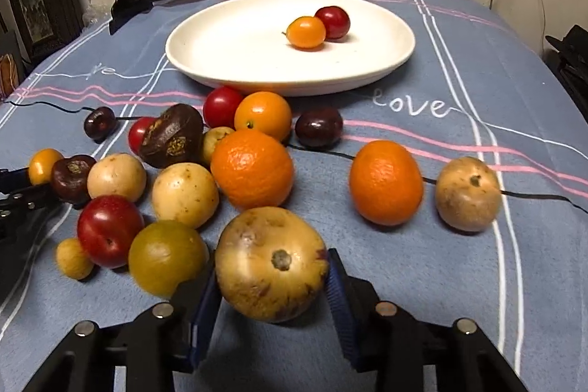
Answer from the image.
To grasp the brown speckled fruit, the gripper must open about 4.2 cm.
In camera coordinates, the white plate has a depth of 24.7 cm.
